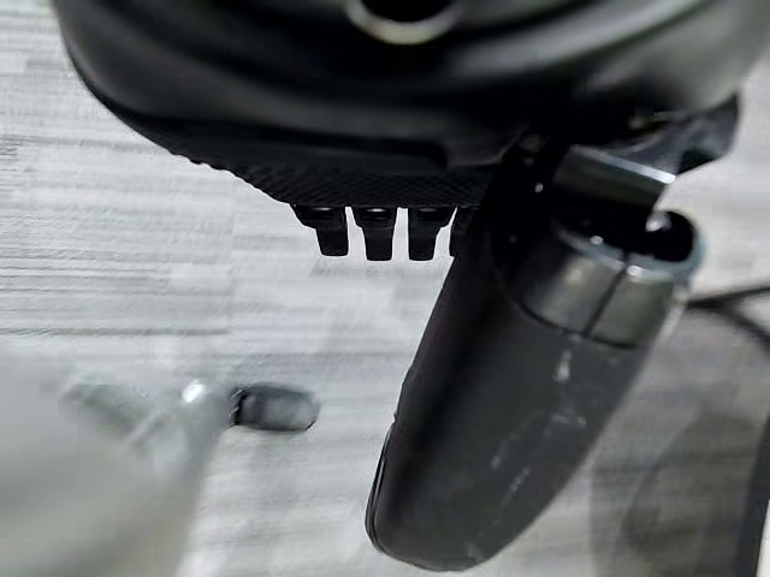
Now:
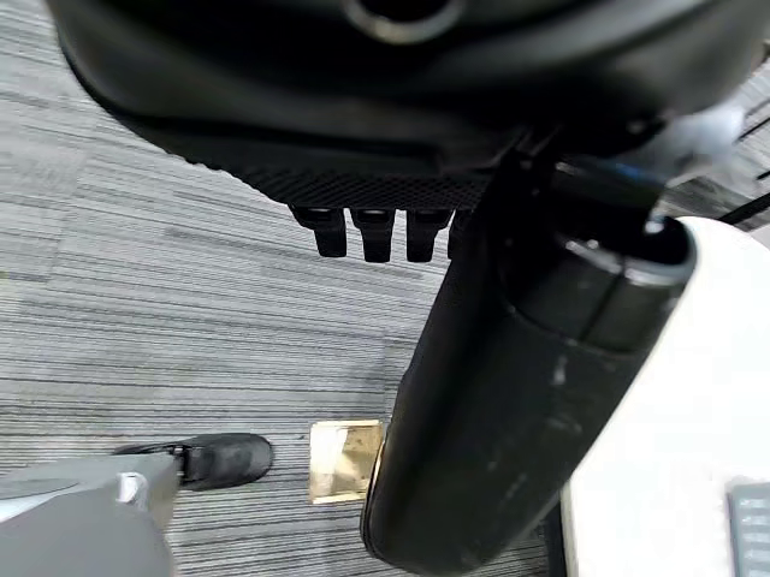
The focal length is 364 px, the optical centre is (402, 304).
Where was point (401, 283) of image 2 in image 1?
hidden
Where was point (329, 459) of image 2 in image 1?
hidden
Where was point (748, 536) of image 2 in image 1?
out of view
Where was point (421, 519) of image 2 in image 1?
on the gripper
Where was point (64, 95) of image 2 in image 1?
hidden
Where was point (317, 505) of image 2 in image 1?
hidden
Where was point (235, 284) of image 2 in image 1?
[378, 314]
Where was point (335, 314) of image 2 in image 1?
hidden
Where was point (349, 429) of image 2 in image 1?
hidden
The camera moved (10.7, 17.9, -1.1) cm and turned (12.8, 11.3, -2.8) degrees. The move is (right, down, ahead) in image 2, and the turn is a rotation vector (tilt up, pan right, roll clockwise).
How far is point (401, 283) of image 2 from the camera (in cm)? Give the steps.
Match in image 1: hidden, so can't triangulate
Estimated depth ≈ 71.9 cm
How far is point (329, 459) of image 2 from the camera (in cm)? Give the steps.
Match in image 1: hidden, so can't triangulate
Estimated depth ≈ 56.4 cm
